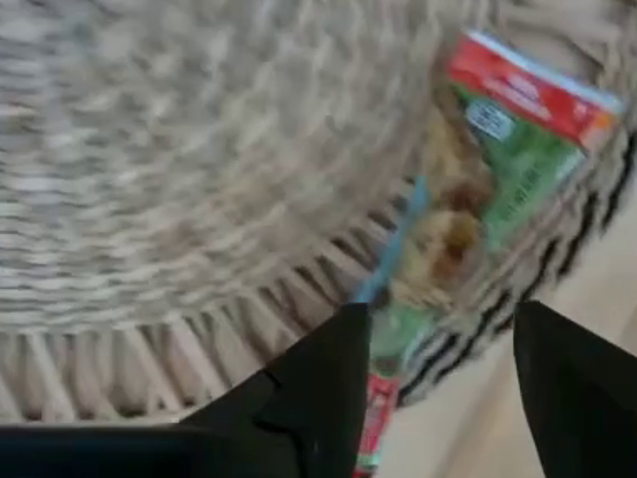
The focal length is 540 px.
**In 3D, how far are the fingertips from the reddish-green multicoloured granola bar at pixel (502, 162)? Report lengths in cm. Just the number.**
6.1

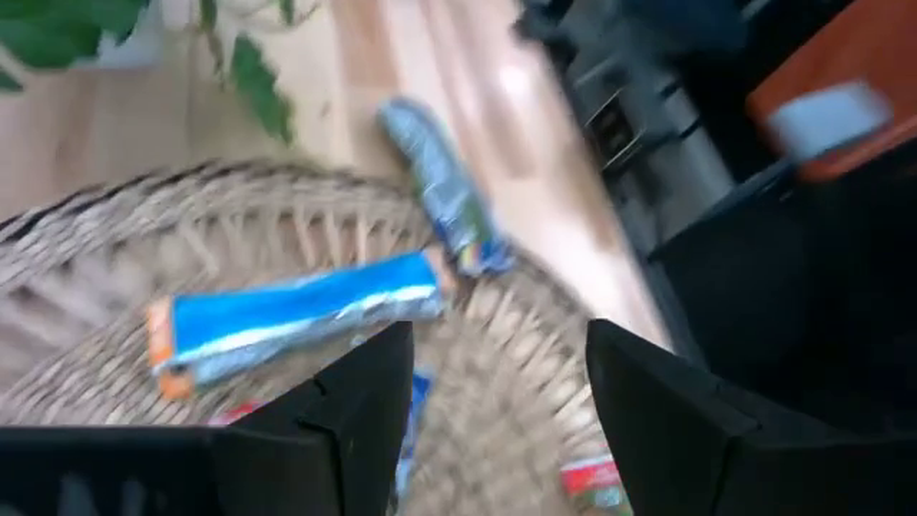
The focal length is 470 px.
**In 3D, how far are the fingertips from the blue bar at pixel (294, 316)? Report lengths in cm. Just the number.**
13.0

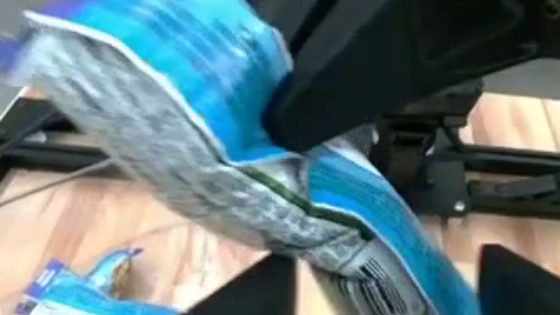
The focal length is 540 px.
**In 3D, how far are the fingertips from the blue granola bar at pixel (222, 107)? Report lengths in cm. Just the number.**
4.7

